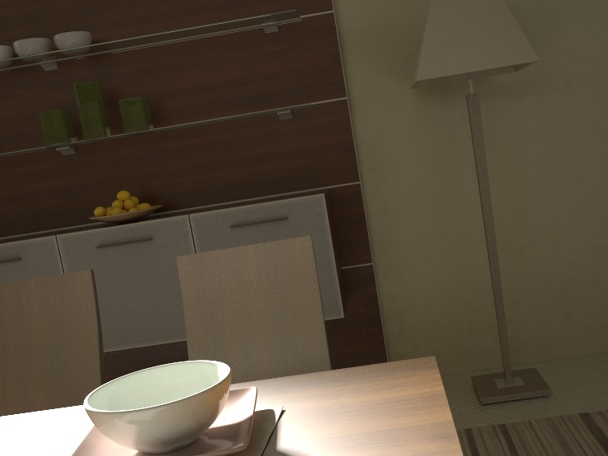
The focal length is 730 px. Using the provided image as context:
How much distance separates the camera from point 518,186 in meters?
3.51

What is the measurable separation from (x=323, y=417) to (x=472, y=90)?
7.46ft

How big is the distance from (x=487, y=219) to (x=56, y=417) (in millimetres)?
2226

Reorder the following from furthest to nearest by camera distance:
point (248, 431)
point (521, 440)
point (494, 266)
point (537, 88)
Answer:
point (537, 88) → point (494, 266) → point (521, 440) → point (248, 431)

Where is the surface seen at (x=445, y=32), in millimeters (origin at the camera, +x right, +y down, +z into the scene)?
(580, -798, 2980)

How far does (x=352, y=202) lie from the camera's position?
3.55 meters

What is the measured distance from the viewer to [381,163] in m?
3.56

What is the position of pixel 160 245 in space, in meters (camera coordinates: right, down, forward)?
(-0.64, 0.08, 3.32)

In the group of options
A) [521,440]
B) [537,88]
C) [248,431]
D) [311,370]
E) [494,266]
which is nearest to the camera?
[248,431]

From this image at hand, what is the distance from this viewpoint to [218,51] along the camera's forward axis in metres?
3.53

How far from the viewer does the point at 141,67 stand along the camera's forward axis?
3574 millimetres

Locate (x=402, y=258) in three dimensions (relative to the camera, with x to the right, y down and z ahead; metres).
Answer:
(0.49, 0.15, 3.60)

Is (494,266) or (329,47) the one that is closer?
(494,266)

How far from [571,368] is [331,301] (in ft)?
4.05

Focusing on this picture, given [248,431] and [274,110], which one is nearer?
[248,431]

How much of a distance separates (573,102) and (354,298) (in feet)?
4.64

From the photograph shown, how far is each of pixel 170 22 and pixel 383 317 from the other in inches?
69.4

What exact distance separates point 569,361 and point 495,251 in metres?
0.80

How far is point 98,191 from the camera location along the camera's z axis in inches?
144

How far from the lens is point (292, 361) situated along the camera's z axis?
183 centimetres

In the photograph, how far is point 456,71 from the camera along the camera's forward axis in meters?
2.93

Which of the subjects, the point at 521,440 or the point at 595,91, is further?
the point at 595,91

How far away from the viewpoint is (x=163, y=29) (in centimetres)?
354
